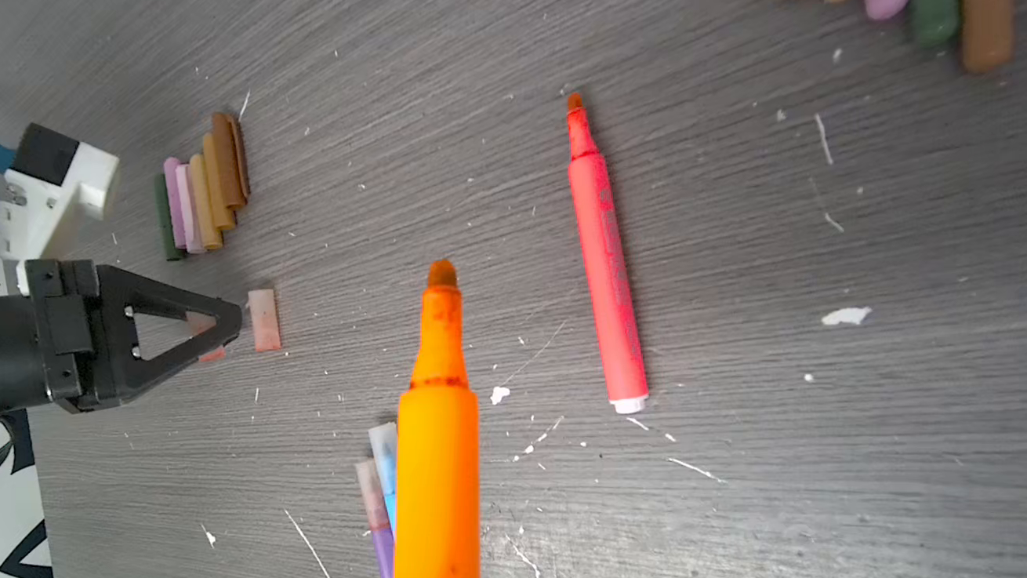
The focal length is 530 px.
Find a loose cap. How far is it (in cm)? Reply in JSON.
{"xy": [263, 321], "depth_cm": 34.3}
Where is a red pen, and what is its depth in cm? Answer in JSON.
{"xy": [606, 267], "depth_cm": 21.0}
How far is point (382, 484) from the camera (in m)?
0.298
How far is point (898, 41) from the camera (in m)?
0.166
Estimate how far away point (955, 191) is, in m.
0.163
